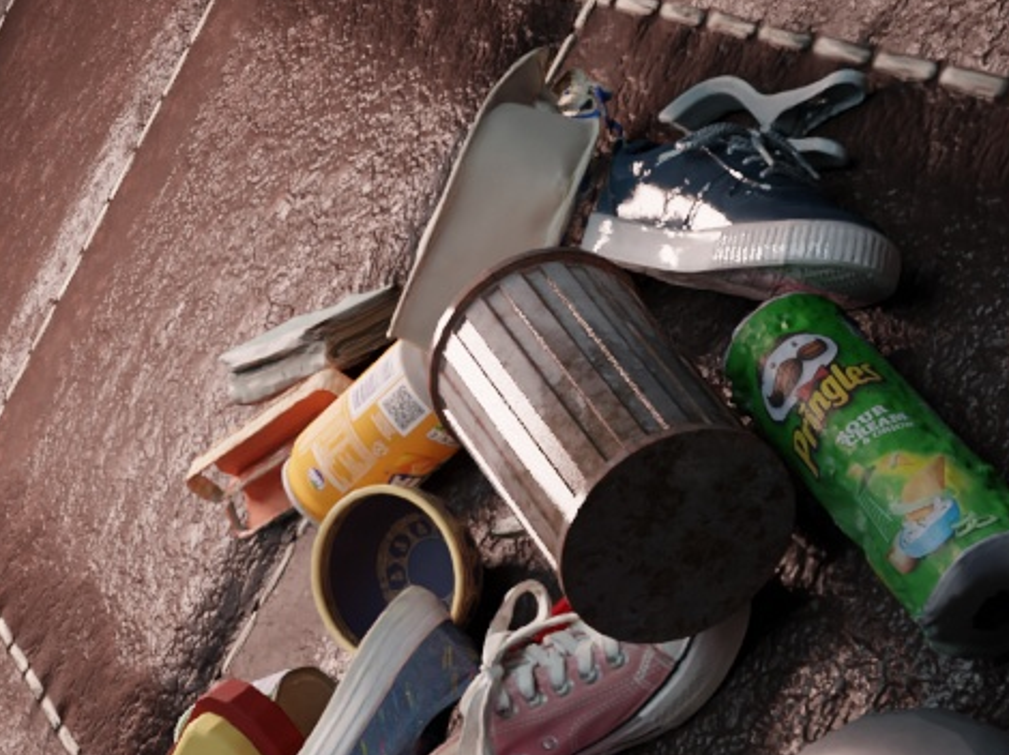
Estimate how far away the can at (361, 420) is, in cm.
130.7
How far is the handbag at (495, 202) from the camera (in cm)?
123.3
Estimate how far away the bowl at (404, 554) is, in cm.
122.6
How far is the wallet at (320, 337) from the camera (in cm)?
143.3
